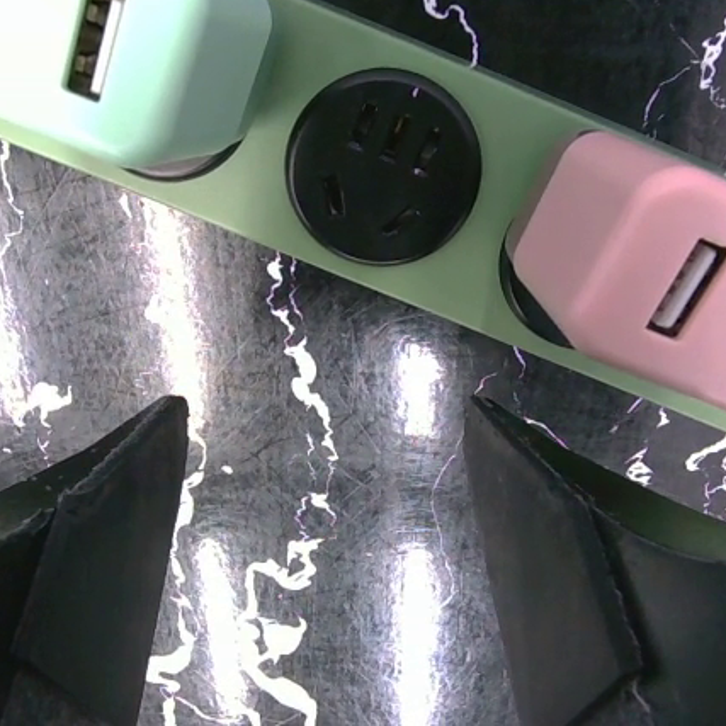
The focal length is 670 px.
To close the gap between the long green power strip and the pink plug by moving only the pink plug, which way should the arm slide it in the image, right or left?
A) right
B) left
B)
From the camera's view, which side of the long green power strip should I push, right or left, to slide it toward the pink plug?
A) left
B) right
A)
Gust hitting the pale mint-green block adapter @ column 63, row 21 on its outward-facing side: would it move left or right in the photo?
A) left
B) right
B)
